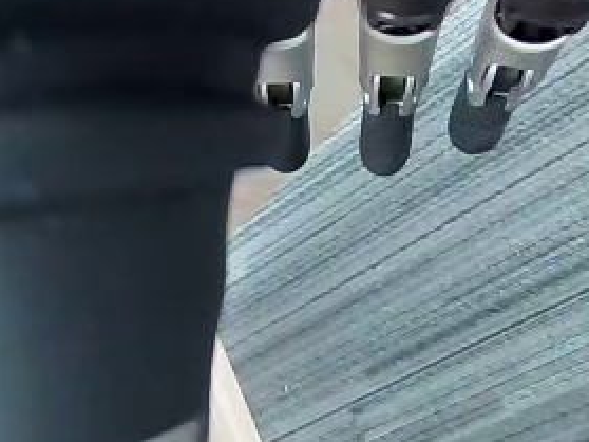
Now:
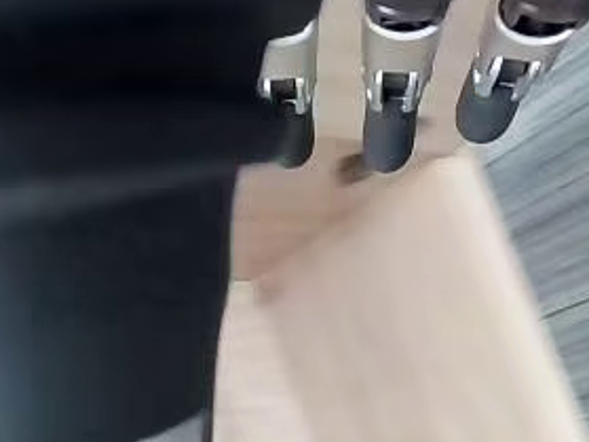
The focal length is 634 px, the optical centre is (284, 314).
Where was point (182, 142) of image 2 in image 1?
on the gripper
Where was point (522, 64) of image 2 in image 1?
on the gripper
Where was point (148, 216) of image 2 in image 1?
on the gripper
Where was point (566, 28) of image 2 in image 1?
on the gripper
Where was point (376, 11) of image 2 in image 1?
on the gripper
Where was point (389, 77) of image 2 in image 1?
on the gripper
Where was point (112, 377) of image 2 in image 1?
on the gripper
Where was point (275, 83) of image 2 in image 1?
on the gripper
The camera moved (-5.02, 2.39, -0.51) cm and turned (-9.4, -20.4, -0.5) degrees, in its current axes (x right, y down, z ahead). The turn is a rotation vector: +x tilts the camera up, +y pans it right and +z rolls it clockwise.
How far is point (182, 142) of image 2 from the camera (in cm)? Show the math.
Same point in image 1: it moves with the camera, so can't triangulate
Depth by eye ≈ 5.8 cm
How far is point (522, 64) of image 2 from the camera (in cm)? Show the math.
Same point in image 1: it moves with the camera, so can't triangulate
Depth by eye ≈ 14.2 cm
